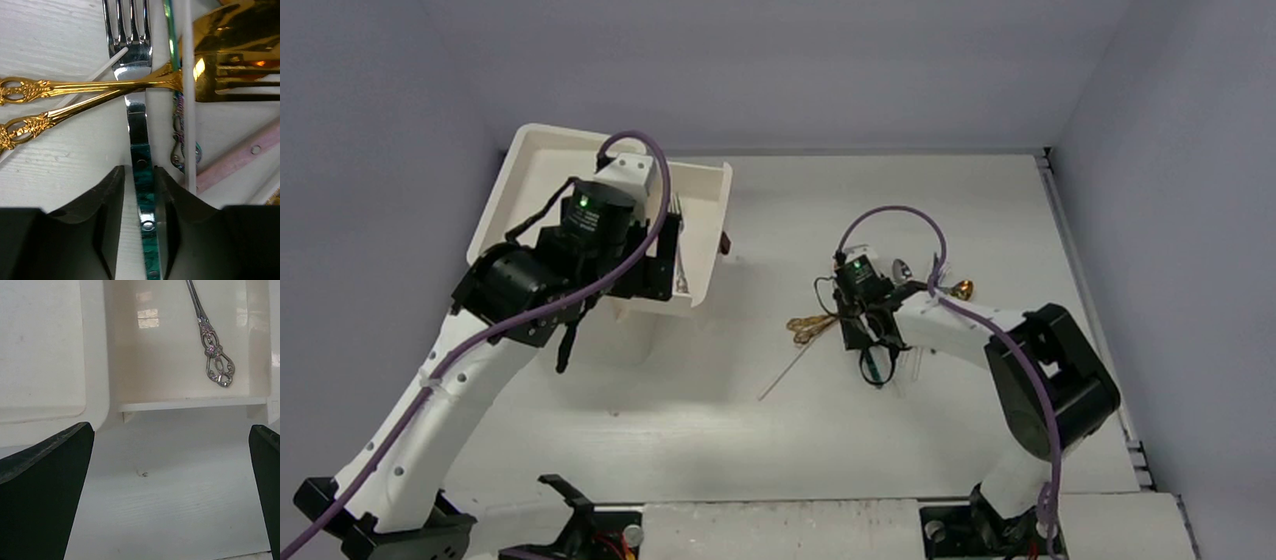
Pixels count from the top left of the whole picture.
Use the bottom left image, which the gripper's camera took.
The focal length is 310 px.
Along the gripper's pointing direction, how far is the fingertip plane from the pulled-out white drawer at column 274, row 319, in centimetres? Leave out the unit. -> 10.1
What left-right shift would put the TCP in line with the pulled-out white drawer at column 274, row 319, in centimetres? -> 7.1 right
